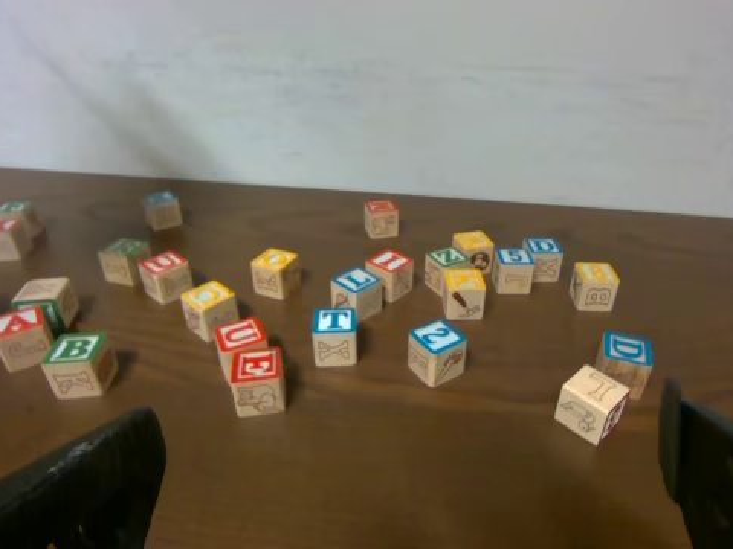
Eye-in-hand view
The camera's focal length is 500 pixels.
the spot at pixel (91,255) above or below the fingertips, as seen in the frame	above
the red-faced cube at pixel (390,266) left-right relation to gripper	left
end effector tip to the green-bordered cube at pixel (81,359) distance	0.30 m
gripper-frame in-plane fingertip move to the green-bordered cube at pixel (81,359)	0.21 m to the left / 0.11 m down
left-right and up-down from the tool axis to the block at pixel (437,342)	0.02 m to the right / 0.11 m down
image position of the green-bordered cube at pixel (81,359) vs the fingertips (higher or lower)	higher
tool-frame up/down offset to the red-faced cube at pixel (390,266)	0.10 m down
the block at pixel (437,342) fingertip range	0.24 m
